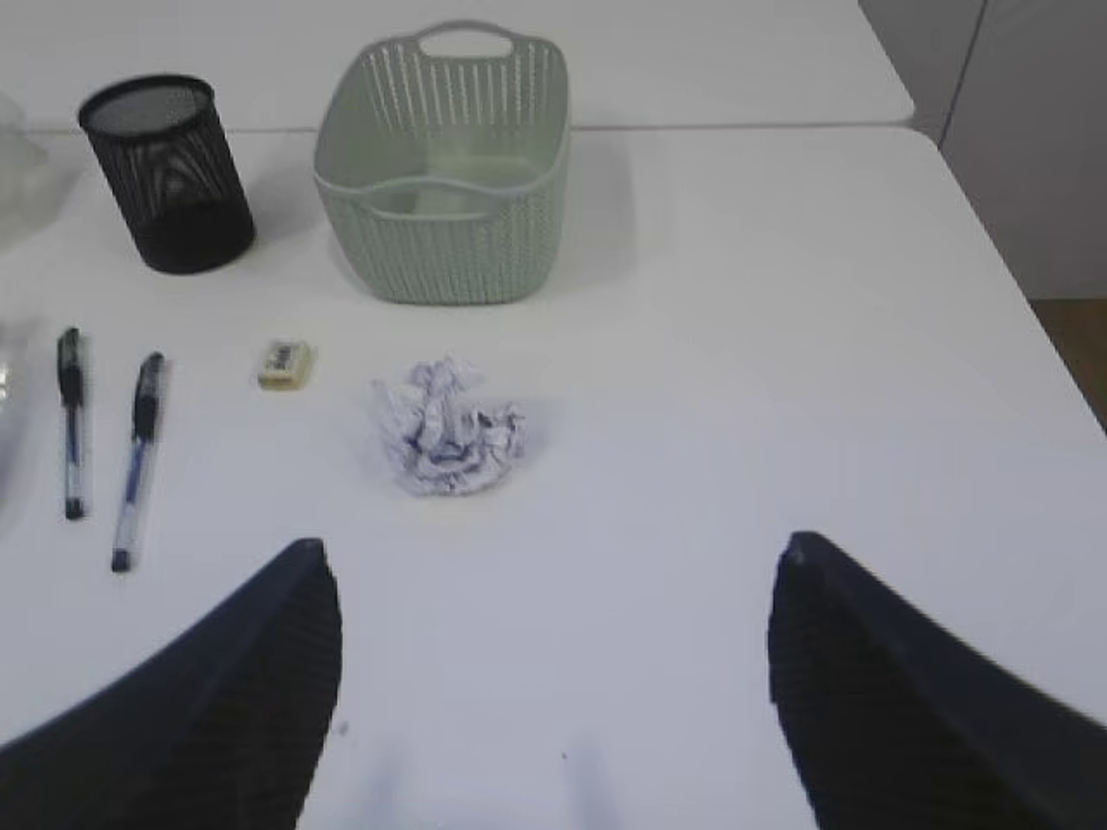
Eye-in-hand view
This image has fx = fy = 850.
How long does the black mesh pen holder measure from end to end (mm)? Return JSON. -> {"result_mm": 130}
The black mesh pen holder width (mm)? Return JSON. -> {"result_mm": 75}
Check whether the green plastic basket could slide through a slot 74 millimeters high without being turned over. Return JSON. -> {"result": false}
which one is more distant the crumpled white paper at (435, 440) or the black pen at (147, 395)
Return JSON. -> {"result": "black pen"}
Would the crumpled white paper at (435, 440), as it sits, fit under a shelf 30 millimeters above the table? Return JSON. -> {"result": false}
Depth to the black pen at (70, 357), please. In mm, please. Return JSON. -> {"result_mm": 518}
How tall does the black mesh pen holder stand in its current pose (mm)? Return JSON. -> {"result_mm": 105}
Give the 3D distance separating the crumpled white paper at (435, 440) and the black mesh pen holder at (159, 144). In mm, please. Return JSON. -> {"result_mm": 267}
